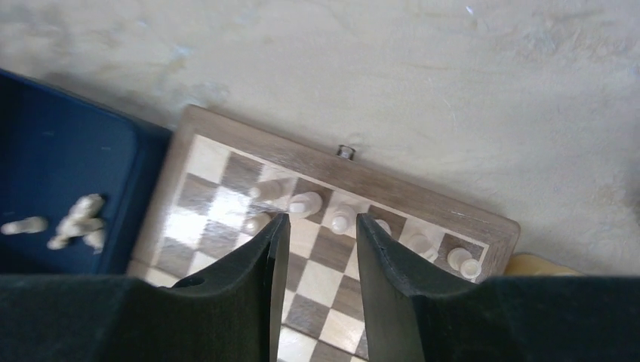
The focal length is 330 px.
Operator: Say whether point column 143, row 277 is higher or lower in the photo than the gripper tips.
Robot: lower
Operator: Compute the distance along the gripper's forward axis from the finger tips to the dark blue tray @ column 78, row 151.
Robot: 143mm
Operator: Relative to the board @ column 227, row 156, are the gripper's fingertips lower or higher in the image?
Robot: lower
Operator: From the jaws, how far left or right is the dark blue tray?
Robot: left 240mm
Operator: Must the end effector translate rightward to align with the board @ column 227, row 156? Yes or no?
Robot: no
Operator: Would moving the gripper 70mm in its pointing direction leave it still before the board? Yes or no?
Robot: yes
